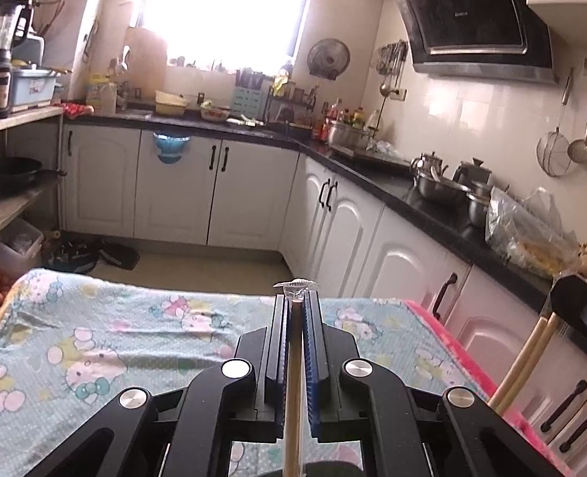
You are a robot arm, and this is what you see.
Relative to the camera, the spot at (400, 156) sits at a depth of 5.4 feet.
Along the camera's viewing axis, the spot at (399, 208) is 2.9 feet out.
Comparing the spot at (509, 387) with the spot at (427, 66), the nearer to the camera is the spot at (509, 387).
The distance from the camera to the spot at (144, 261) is 5.3 feet.
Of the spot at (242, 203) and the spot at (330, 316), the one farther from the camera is the spot at (242, 203).
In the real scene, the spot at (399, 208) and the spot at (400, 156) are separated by 2.9 feet, point to point.
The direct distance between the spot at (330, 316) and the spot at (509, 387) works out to 1.6 feet.
